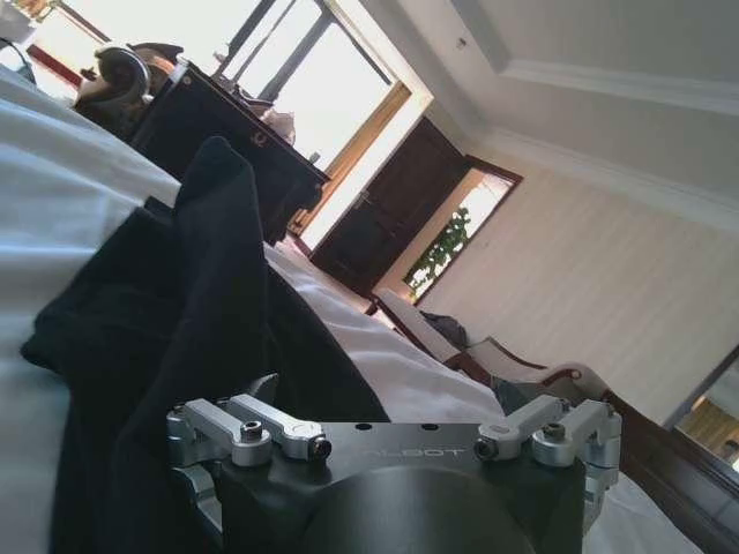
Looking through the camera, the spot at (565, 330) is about 362 centimetres away.
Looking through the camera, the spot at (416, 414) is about 44 centimetres away.
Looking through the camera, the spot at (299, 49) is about 447 centimetres away.
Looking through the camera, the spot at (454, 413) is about 55 centimetres away.
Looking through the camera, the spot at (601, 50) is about 304 centimetres away.
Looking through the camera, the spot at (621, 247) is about 362 centimetres away.
